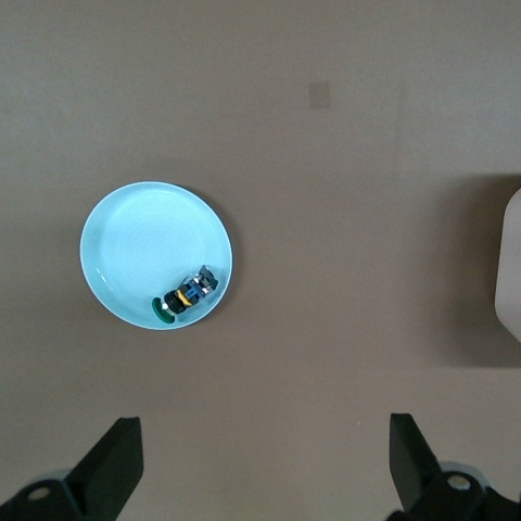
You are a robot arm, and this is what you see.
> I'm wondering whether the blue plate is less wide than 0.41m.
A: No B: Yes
B
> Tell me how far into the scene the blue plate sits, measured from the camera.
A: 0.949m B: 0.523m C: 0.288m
B
